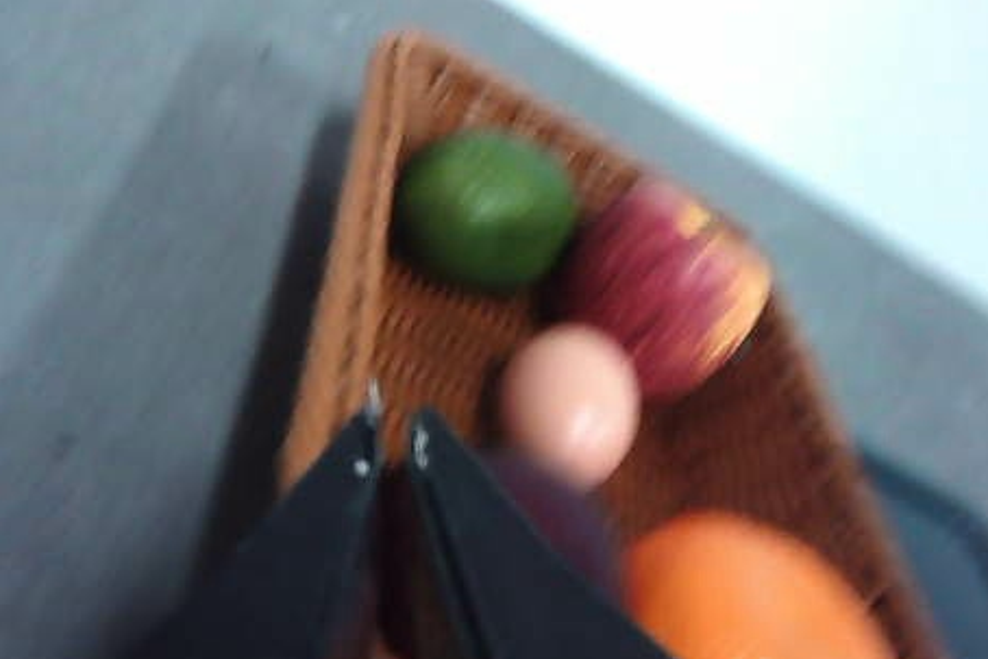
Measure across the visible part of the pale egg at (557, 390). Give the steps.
Physical size ≈ 4.4 cm
Edges: (512, 361), (633, 439)
Apparent size = √((633 − 512)² + (439 − 361)²) = 144 px
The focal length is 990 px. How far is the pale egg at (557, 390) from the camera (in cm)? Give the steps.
Distance from the camera = focal length × physical size / apparent size = 990 × 4.4 / 144 = 30.2 cm
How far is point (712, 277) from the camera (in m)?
0.35
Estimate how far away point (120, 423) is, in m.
0.26
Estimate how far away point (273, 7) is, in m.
0.51
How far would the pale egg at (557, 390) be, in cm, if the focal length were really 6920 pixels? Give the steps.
Distance from the camera = focal length × physical size / apparent size = 6920 × 4.4 / 144 = 211.4 cm
